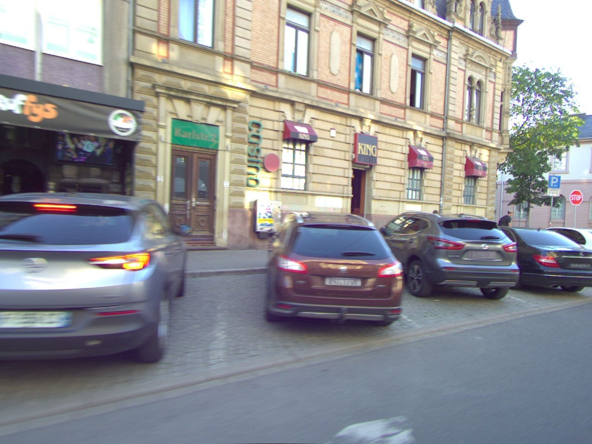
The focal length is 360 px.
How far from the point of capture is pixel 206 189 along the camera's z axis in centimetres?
1145

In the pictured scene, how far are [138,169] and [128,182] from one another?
1.36 m

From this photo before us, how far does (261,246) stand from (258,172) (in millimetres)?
2450

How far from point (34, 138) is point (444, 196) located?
1656 cm

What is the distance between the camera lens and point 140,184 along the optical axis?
396 inches

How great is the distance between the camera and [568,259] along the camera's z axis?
26.2 ft

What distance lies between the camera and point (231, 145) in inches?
455

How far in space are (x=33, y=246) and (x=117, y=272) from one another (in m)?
0.63

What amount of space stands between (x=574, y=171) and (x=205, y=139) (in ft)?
131

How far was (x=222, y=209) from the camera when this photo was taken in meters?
11.5

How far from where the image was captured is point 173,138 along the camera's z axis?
34.6 ft

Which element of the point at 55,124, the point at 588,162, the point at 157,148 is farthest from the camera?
the point at 588,162

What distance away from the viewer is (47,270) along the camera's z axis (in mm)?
2680

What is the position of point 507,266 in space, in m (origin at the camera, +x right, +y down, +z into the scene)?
(3.81, 0.78, 6.77)

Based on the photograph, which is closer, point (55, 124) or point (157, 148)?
point (55, 124)

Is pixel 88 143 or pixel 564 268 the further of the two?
pixel 88 143

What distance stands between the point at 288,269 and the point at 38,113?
19.7ft

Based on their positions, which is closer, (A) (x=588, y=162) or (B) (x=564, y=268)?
(B) (x=564, y=268)

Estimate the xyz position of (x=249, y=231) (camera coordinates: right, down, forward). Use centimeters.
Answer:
(-157, 32, 1222)

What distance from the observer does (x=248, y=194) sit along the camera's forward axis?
40.2ft

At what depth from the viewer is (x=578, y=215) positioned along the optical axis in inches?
1460

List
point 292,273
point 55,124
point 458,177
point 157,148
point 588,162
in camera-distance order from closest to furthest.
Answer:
point 292,273 → point 55,124 → point 157,148 → point 458,177 → point 588,162

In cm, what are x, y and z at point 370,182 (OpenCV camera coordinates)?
(312, -159, 1543)
